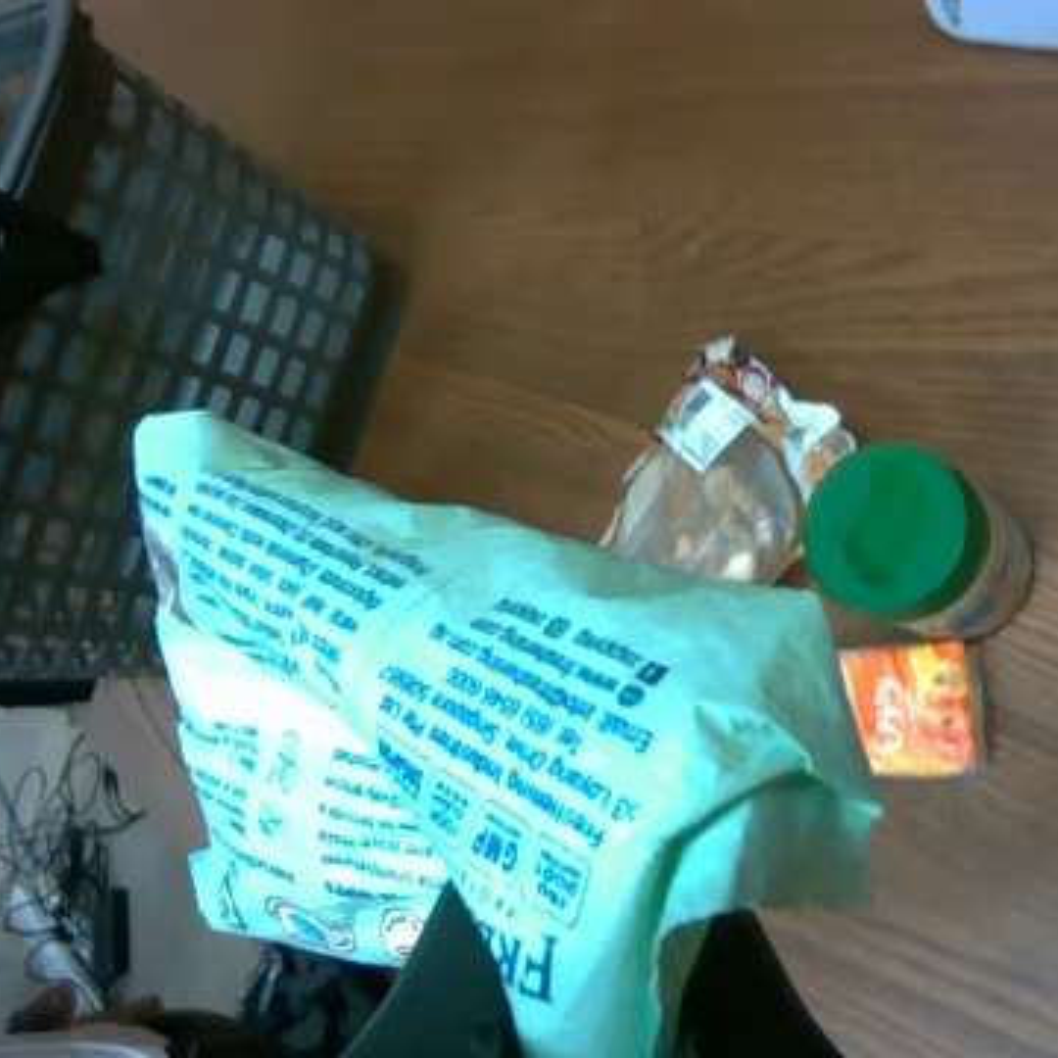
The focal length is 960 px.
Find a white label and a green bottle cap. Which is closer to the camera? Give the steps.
White label: pixel (709, 421), depth ~ 48.5 cm
Green bottle cap: pixel (900, 515), depth ~ 35.4 cm
Comparison: 35.4 < 48.5
Answer: green bottle cap
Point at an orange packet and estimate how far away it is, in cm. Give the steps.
Location: (912, 686)
Edges: (908, 647), (920, 773)
Span in the image = sqrt((920 - 908)**2 + (773 - 647)**2) = 127 px
Physical span ~ 5.1 cm
Distance = focal length * physical span / span in the image = 960 * 5.1 / 127 = 38.6 cm
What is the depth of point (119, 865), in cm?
247.6
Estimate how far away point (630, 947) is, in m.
0.065
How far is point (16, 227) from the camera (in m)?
0.346
